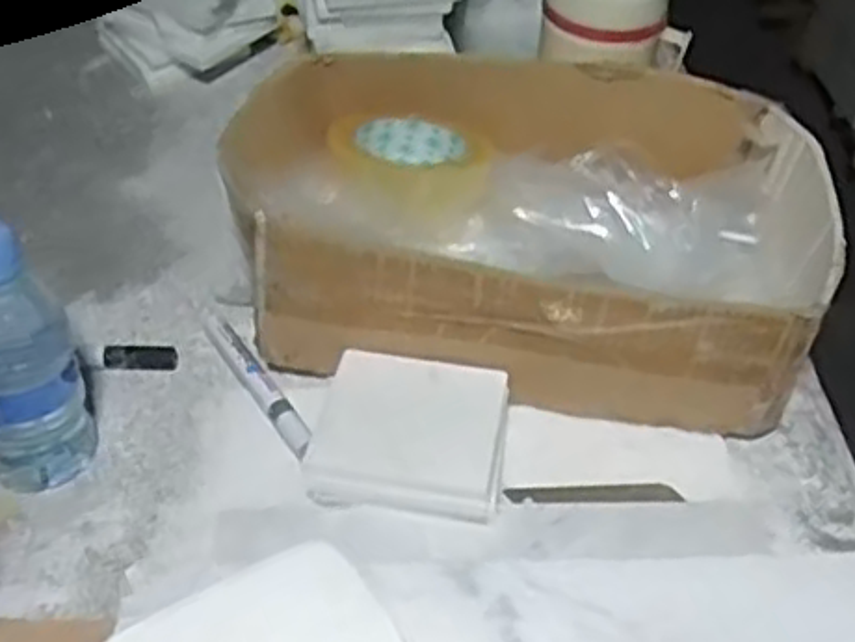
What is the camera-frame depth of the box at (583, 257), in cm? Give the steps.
Edges: (220, 178), (844, 261)
Real size parallel to the image plane ≈ 41.2 cm
Size in the image = √((844 − 220)² + (261 − 178)²) = 629 px
Focal length ≈ 1070 px
Distance from the camera = focal length × real size / size in the image = 1070 × 41.2 / 629 = 70.1 cm
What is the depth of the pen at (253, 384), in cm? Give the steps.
Edges: (206, 314), (307, 449)
Real size parallel to the image plane ≈ 10.2 cm
Size in the image = √((307 − 206)² + (449 − 314)²) = 169 px
Distance from the camera = focal length × real size / size in the image = 1070 × 10.2 / 169 = 64.6 cm
